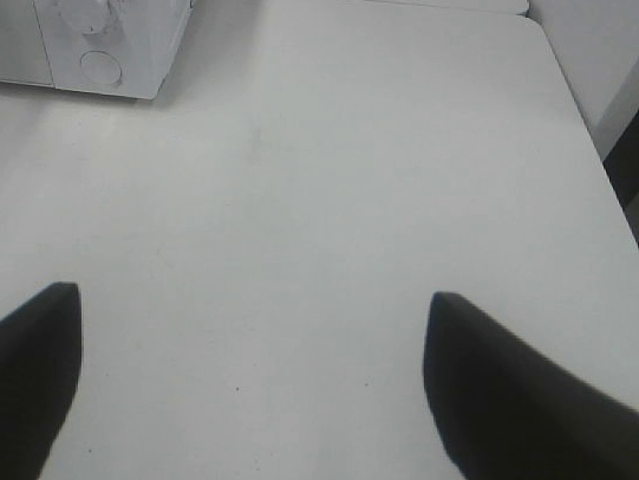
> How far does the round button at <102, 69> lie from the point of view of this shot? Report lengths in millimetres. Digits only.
508
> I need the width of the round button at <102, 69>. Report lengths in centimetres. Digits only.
3.4
